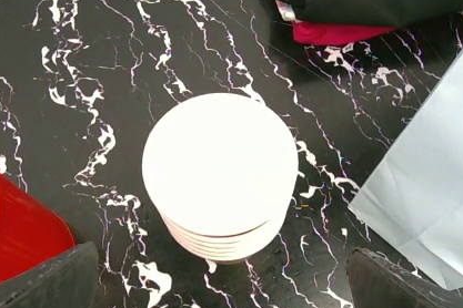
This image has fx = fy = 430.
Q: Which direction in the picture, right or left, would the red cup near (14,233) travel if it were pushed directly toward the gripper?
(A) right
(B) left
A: (A) right
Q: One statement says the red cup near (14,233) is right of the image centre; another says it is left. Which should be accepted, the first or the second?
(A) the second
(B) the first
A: (A) the second
